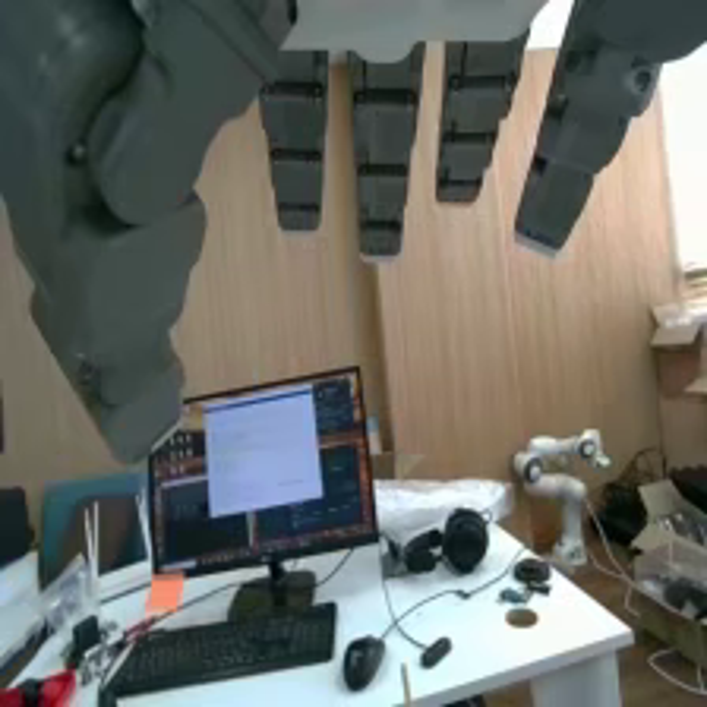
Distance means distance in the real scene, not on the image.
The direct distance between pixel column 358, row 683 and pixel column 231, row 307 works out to 2.1 metres.
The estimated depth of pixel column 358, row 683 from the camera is 0.7 metres.
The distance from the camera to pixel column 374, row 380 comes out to 2.7 metres.
